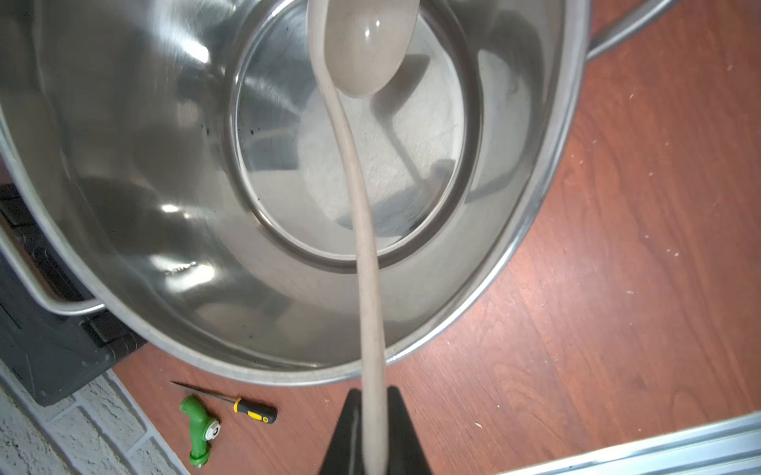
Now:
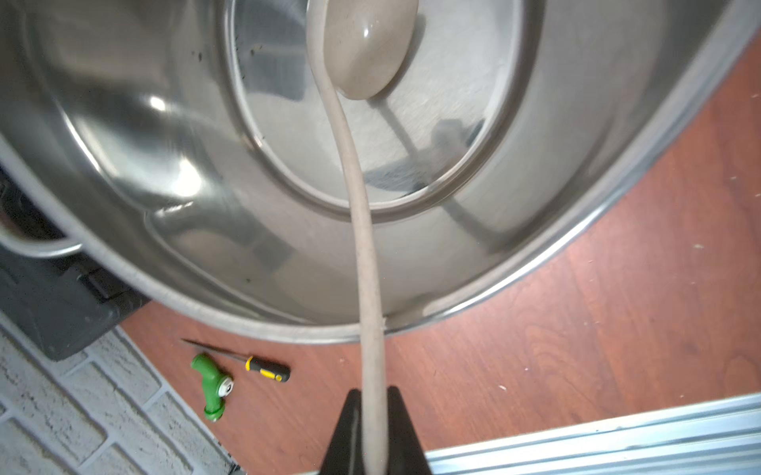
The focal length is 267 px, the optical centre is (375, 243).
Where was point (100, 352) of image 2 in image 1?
[88, 396]
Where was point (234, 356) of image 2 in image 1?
[222, 398]
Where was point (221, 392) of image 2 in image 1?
[208, 436]
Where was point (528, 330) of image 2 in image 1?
[496, 368]
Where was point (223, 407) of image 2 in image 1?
[208, 452]
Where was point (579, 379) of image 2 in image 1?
[547, 415]
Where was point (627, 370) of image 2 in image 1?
[588, 405]
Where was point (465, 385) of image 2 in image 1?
[443, 423]
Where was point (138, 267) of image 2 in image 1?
[151, 323]
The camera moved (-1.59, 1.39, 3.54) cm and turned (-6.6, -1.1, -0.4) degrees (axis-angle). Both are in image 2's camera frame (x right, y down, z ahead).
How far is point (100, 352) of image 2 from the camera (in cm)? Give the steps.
Match in image 1: (88, 396)
Lens distortion: small, but non-square pixels can throw off triangulation
Estimated depth ≈ 42.9 cm
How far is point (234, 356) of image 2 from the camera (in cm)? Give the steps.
Match in image 1: (222, 398)
Lens distortion: small, but non-square pixels can throw off triangulation
Estimated depth ≈ 36.9 cm
